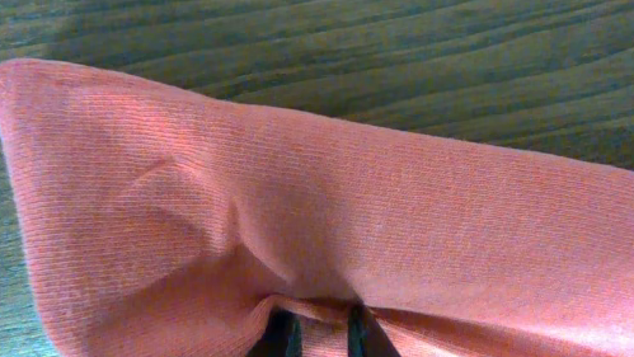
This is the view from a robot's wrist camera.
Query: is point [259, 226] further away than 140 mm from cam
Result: no
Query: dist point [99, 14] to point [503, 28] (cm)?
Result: 8.8
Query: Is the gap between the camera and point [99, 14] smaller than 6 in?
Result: yes
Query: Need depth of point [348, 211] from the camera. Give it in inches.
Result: 3.3
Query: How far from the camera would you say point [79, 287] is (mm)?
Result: 79
